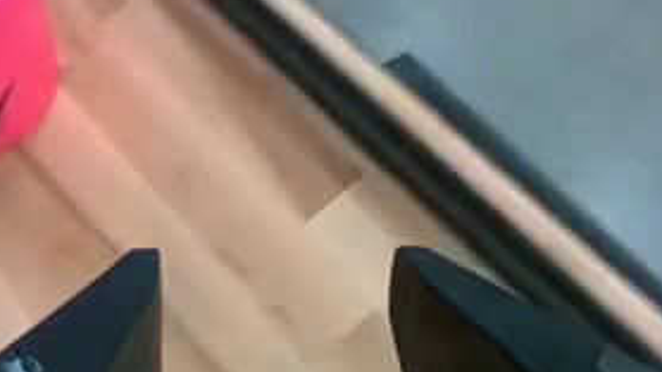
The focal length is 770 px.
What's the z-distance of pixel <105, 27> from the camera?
~439 millimeters
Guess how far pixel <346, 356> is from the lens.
~371 millimeters
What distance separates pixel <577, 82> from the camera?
~1419 millimeters
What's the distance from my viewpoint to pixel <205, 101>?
~422 millimeters
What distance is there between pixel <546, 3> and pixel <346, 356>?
~1254 millimeters
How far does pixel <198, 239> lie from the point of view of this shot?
~390 millimeters
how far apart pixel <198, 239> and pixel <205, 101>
~80 millimeters
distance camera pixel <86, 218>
~391 millimeters
